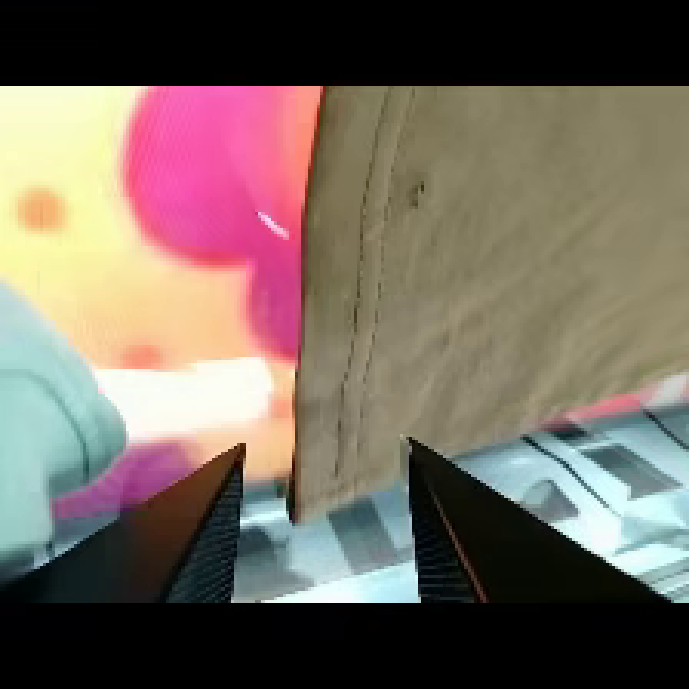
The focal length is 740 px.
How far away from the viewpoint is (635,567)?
15.69 inches

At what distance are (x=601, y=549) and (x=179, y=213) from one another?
28.6 cm

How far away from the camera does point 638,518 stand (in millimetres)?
358

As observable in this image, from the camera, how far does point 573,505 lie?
32.3 cm

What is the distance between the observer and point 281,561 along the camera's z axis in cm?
25.4

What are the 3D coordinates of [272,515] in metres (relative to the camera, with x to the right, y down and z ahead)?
(-0.016, 0.053, 0.244)

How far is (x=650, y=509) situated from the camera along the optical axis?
35.8 centimetres

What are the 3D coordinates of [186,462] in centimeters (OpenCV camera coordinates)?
(-4.0, 3.1, 21.7)

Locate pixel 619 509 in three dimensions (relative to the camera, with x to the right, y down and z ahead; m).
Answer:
(0.139, 0.071, 0.344)

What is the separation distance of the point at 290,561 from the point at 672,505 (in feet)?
0.702

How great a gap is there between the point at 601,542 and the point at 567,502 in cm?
5.3

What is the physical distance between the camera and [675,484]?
352mm

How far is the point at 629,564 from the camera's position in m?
0.391

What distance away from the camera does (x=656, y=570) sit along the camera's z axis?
416 mm

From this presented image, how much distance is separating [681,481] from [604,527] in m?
0.044

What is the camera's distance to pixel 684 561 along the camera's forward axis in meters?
0.423
